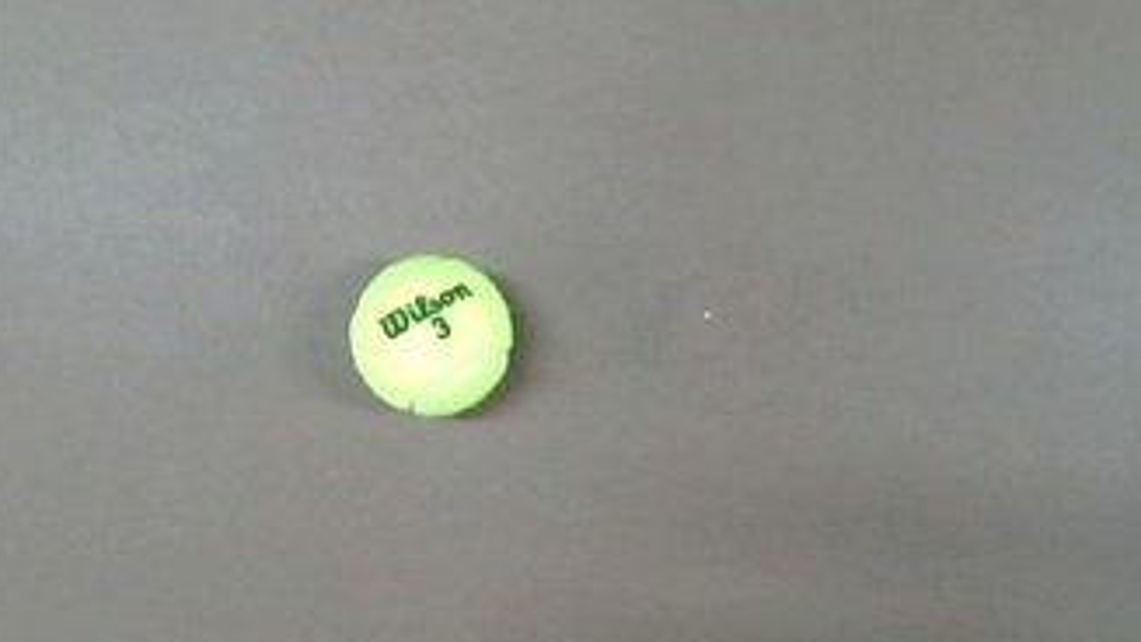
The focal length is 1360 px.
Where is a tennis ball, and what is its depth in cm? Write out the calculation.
Location: (430, 329)
Opposite edges: (375, 393), (489, 279)
Span in the image = √((489 − 375)² + (393 − 279)²) = 161 px
Real span ≈ 6.7 cm
Distance = focal length × real span / span in the image = 1360 × 6.7 / 161 = 56.6 cm
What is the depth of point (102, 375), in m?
0.624
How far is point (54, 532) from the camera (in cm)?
62.6
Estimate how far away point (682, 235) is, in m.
0.612
